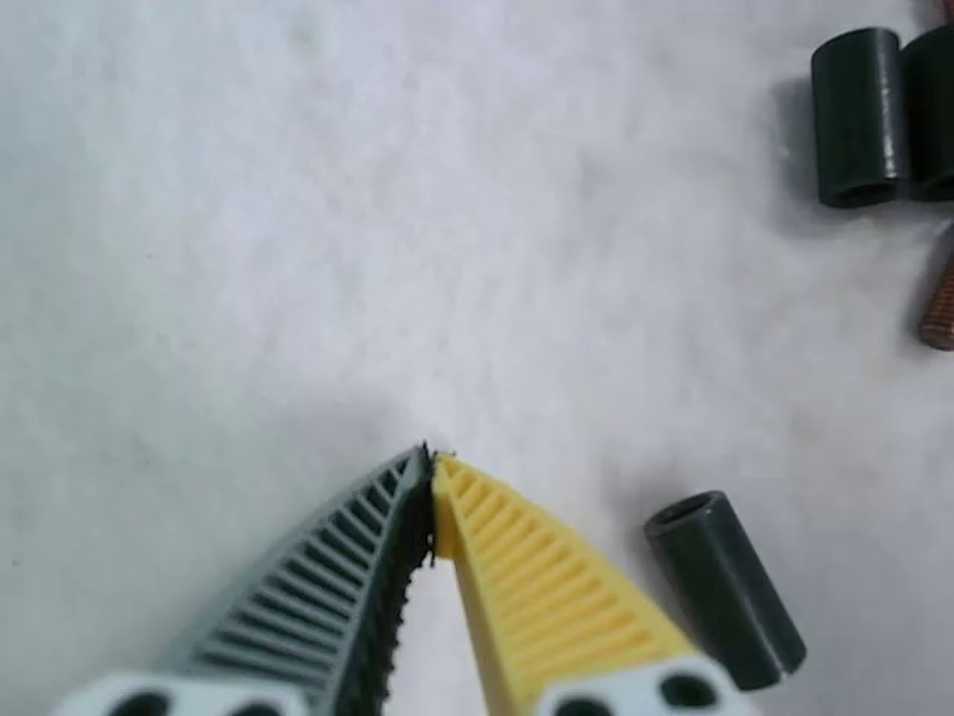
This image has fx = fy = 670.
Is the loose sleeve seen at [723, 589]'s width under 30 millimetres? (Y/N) Y
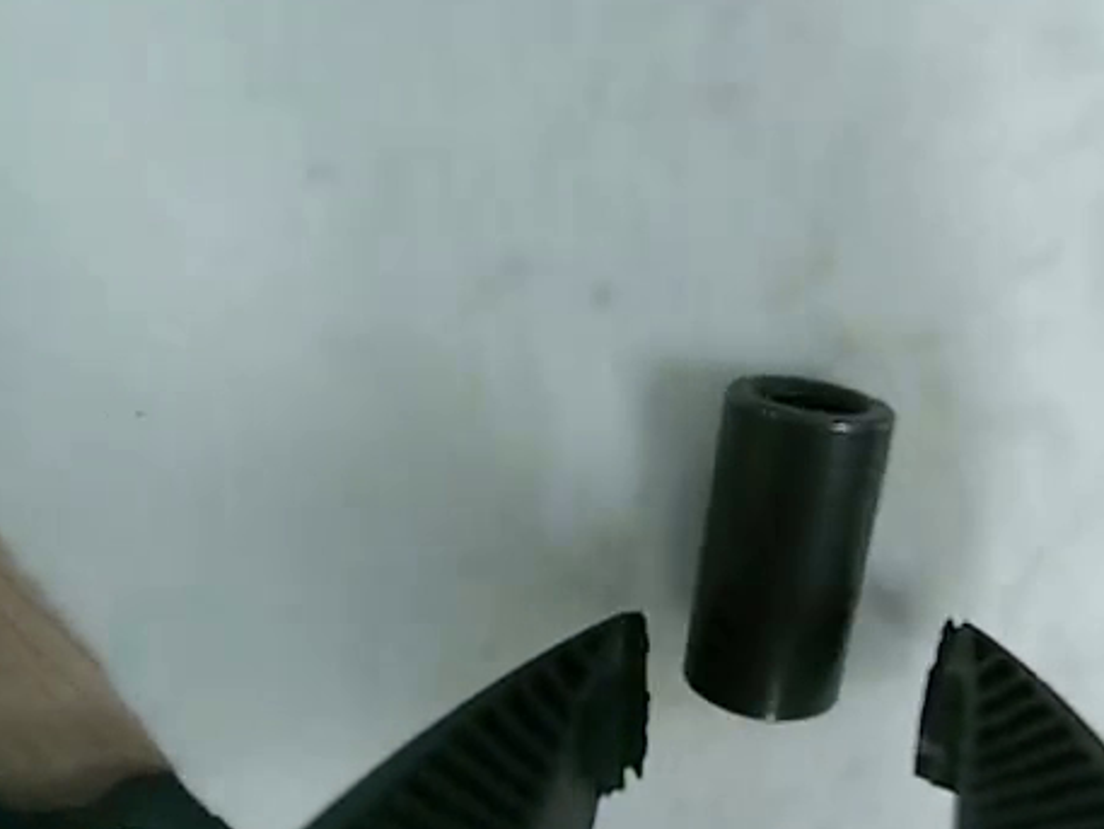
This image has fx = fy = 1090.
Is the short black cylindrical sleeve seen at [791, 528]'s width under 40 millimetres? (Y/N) Y
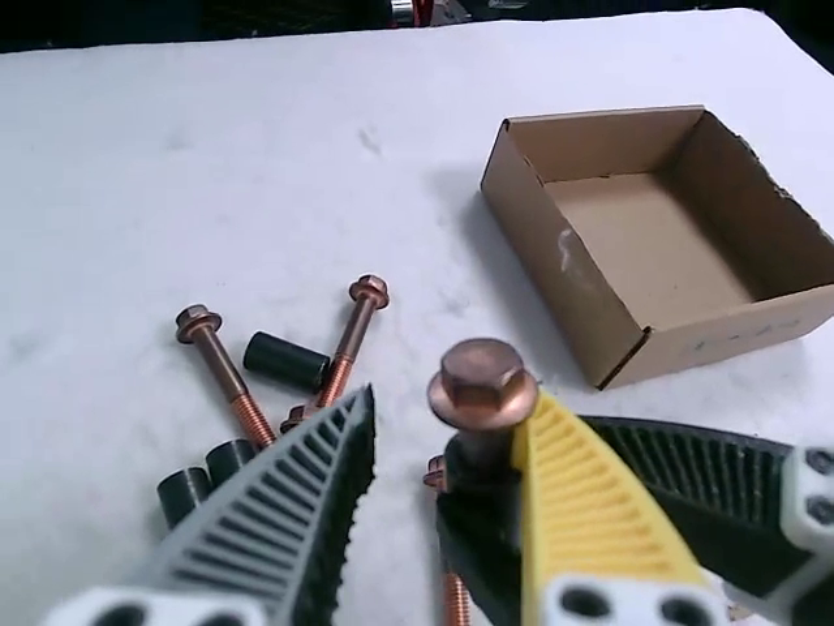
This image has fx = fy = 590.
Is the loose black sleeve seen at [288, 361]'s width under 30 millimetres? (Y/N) Y
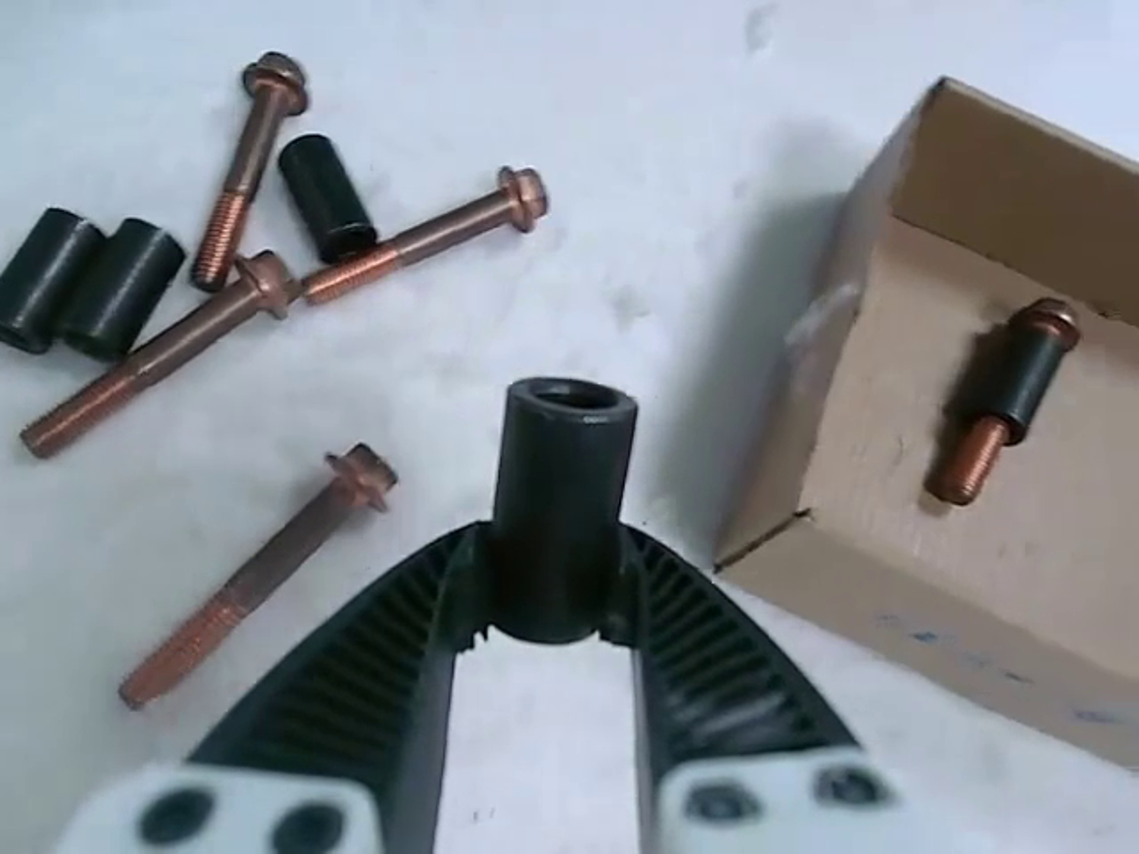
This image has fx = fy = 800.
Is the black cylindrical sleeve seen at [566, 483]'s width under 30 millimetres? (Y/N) Y
